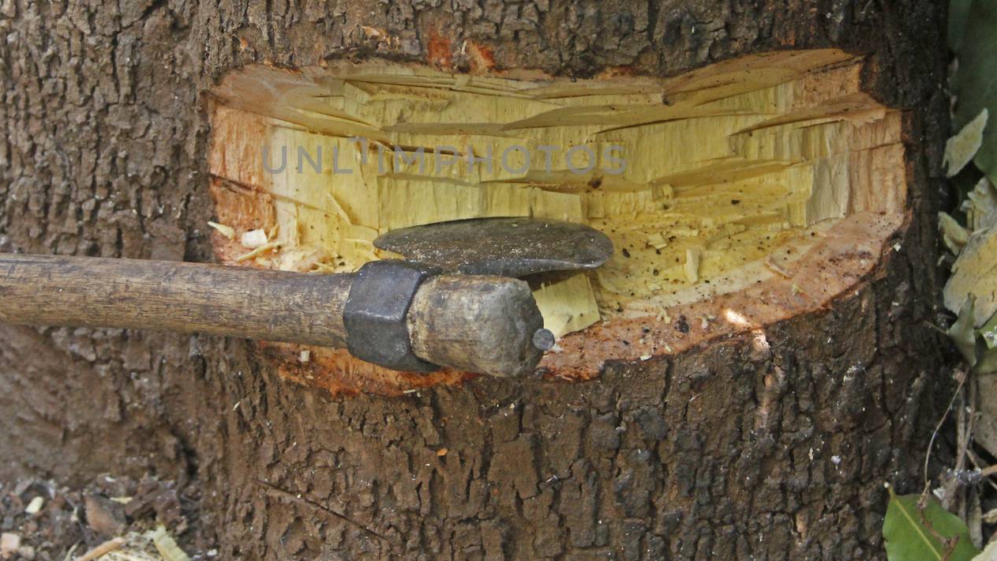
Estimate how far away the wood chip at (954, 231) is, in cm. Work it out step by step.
Opposite edges: (938, 215), (968, 240)
True size ≈ 7.5 cm
Size in the image = √((968 − 938)² + (240 − 215)²) = 39 px
Focal length ≈ 1060 px
Distance from the camera = focal length × true size ÷ size in the image = 1060 × 7.5 ÷ 39 = 203.8 cm
